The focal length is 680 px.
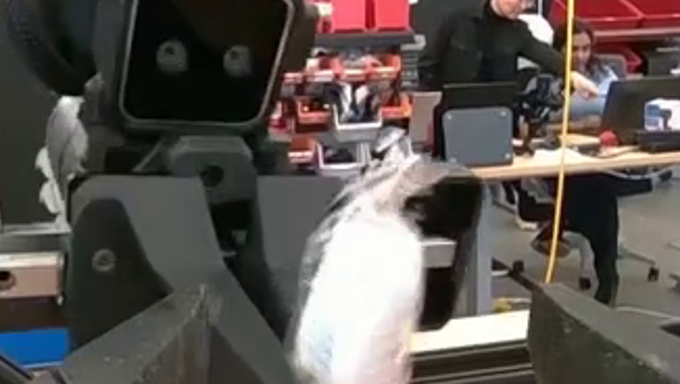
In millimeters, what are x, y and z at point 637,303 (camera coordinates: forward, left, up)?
(3015, -1295, -489)

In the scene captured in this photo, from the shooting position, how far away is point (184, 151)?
178 millimetres

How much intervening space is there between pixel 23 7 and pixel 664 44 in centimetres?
443.0

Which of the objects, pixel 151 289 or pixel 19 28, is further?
pixel 19 28

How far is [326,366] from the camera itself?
0.391 ft

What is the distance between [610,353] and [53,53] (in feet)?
0.656

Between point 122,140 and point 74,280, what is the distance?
50mm

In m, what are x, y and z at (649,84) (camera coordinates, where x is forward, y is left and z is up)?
(2.736, -1.222, 0.426)

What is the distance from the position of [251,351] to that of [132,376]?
6.1 centimetres

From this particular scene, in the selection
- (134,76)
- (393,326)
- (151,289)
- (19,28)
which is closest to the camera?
(393,326)

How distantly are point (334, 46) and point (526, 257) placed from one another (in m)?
1.855

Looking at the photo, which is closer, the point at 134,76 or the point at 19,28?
the point at 134,76

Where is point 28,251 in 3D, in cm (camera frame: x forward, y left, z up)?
(16.1, 7.7, -1.5)

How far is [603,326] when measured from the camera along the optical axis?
0.088 metres

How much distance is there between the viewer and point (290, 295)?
156mm

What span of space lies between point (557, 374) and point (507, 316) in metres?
0.726

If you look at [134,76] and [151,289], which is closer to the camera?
[151,289]

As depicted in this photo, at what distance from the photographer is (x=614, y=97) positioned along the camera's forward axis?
2760 millimetres

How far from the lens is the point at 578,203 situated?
2918 millimetres

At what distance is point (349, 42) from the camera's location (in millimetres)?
2178

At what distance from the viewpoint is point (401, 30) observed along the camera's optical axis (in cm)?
221.4

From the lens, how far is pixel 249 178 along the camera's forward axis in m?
0.188

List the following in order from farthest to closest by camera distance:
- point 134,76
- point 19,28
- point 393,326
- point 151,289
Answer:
point 19,28 → point 134,76 → point 151,289 → point 393,326
